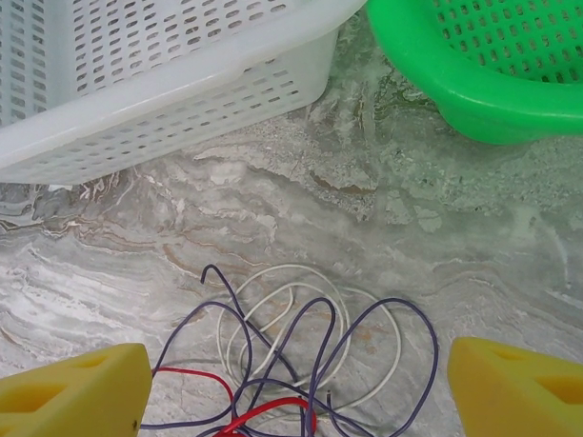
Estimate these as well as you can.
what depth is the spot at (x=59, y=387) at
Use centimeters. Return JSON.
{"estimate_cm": 7.1}
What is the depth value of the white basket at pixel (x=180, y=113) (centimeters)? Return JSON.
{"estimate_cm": 17.8}
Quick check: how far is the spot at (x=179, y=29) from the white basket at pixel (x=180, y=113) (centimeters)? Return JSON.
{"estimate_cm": 12.9}
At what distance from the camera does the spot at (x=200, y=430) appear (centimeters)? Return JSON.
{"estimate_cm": 20.4}
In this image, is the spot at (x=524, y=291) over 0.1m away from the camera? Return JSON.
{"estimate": true}
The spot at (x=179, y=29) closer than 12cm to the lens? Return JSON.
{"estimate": false}
